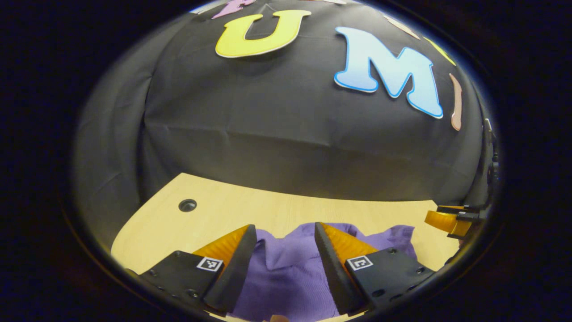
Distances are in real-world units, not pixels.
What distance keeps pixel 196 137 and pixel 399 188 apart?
2.610 ft

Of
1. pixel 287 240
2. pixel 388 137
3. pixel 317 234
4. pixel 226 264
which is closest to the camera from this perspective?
pixel 226 264

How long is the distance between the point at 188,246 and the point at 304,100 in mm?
500

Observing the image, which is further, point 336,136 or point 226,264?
point 336,136

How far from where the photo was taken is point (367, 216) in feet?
1.206

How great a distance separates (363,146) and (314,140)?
14.4 cm

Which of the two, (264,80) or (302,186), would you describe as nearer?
(264,80)

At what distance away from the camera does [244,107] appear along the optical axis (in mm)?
377

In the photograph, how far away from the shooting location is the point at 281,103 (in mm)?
356

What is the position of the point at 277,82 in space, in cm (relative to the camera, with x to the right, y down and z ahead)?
(-2.3, -25.5, 33.2)

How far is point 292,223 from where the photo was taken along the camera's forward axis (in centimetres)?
34.1

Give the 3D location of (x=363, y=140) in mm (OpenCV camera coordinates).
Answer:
(217, -77, 351)

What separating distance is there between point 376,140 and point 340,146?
0.111 m

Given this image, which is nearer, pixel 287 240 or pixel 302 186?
pixel 287 240

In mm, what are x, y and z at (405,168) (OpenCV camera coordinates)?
(409, 17, 365)

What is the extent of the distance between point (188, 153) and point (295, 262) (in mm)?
575

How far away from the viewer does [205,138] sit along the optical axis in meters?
0.447

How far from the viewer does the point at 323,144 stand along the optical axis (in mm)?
380

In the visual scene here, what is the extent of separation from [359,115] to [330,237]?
35.1 cm

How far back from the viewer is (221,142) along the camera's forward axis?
440mm

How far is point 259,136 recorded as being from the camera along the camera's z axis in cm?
40.6

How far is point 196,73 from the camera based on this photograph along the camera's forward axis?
35.0 cm

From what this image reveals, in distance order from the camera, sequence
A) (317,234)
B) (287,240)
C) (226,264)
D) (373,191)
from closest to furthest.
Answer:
(226,264)
(317,234)
(287,240)
(373,191)
